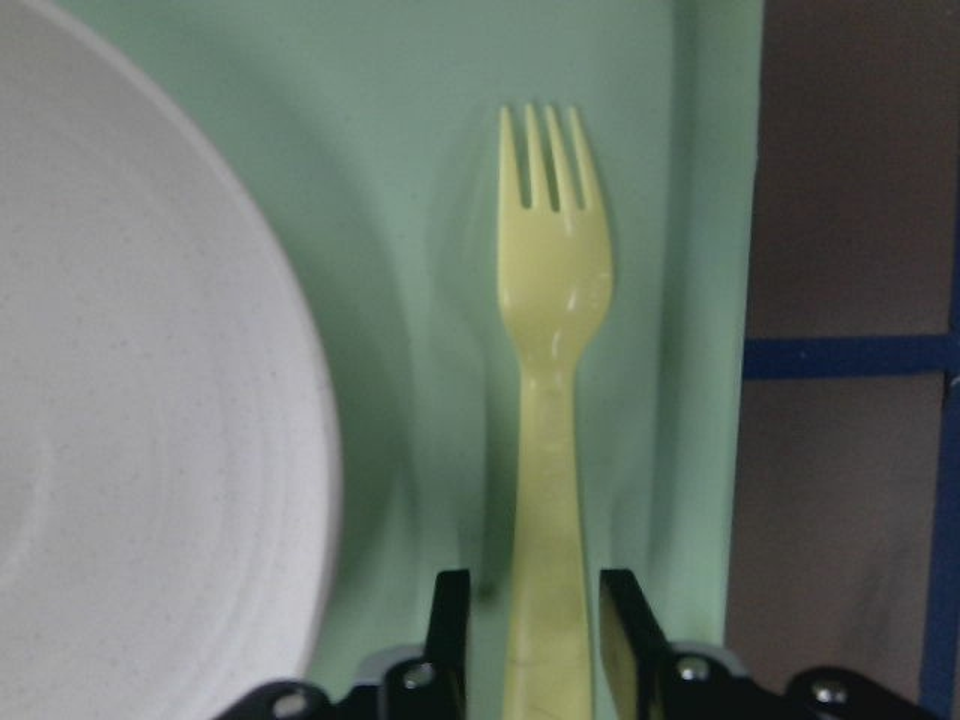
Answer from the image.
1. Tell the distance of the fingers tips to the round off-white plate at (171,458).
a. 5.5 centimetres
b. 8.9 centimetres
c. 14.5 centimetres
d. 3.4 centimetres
b. 8.9 centimetres
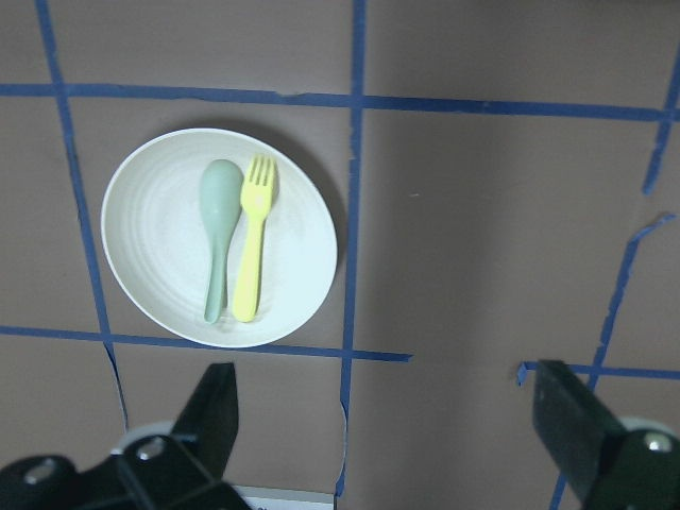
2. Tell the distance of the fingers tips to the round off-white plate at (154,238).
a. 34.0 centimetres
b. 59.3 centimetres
a. 34.0 centimetres
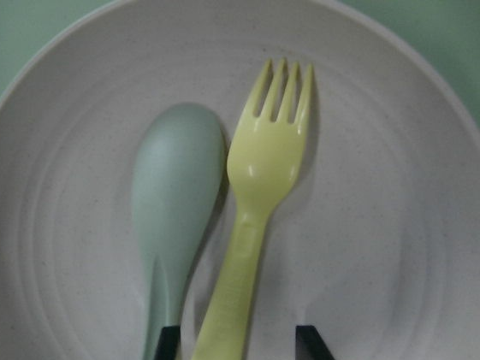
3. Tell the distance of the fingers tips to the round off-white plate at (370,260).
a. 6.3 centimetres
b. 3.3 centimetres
a. 6.3 centimetres
